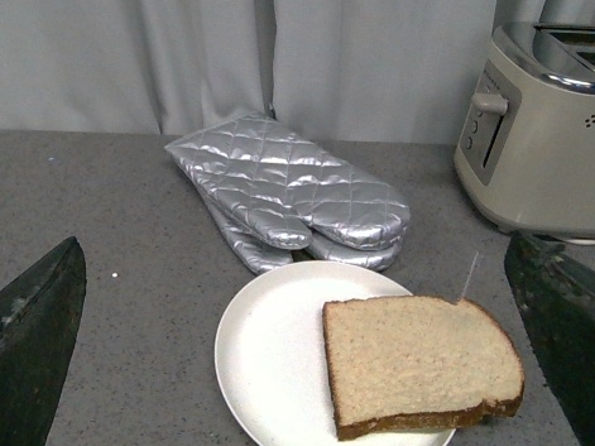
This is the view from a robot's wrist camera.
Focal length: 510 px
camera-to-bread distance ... 370 millimetres.
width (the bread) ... 138 millimetres.
